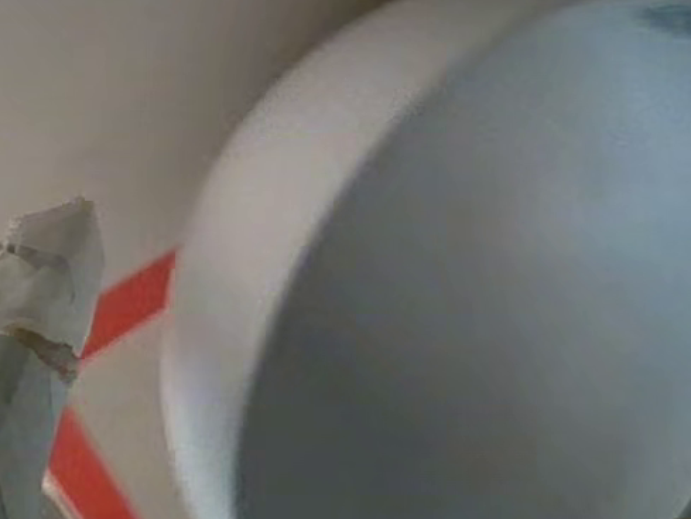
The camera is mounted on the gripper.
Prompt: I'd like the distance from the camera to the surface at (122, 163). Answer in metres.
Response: 0.157 metres, roughly.

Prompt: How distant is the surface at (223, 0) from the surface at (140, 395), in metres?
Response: That's roughly 0.075 metres.

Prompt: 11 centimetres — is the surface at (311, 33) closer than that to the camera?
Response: No.

